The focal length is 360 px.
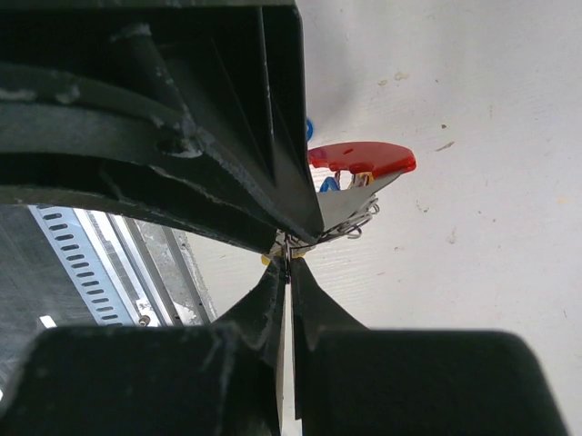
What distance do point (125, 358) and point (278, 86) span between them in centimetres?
9.9

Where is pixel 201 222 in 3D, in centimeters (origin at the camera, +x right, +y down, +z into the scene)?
(-2.9, 0.1, 11.3)

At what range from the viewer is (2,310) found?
36.0 centimetres

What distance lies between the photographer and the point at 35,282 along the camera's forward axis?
345 mm

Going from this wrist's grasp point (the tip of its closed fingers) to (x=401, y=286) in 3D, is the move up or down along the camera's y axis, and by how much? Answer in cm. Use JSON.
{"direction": "down", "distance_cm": 4.6}

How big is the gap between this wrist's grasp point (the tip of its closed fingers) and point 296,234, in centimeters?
3.1

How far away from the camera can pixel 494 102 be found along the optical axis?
0.880 feet

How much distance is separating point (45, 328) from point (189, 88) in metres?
0.40

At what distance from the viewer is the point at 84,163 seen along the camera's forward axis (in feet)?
0.27

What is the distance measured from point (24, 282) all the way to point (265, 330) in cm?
37.7

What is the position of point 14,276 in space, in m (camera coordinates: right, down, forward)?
(-0.271, 0.055, 0.341)

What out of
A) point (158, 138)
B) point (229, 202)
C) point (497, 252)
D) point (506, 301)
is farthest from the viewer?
point (506, 301)

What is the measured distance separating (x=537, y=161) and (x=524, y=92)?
0.06 meters

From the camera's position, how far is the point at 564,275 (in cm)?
33.6

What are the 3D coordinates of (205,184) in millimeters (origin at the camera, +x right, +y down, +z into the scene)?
(-22, -9, 87)

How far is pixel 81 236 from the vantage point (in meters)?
0.32

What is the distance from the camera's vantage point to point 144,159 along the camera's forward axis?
7.1 centimetres

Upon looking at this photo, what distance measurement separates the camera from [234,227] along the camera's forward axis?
0.410 ft

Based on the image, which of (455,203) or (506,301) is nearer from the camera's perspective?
(455,203)

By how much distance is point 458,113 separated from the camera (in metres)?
0.27

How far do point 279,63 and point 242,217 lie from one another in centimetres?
5.4

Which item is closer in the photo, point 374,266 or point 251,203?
point 251,203

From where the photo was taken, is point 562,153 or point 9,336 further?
point 9,336

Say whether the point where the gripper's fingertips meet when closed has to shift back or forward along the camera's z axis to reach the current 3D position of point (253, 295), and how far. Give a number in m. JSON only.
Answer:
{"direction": "back", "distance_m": 0.052}

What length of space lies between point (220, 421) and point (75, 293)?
38.8cm

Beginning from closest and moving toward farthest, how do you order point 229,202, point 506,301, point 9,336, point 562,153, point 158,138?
point 158,138
point 229,202
point 562,153
point 506,301
point 9,336

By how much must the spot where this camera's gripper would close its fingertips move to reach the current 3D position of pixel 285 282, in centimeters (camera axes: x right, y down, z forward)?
(-0.1, 0.2, -3.5)
